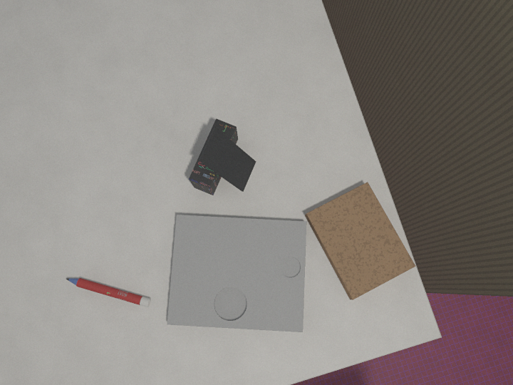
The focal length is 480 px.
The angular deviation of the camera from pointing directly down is 11 deg.
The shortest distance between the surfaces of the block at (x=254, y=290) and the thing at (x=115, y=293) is 1.2 inches.
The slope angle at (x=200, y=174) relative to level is 0 deg.
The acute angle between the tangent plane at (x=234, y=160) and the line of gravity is 32 deg.
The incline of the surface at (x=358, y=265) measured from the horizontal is 0 deg.
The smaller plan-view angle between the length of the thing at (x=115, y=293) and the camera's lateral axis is 16 deg.
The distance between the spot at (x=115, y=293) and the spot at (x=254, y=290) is 8.5 inches.
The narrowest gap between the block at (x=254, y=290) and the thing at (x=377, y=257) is 0.2 inches.
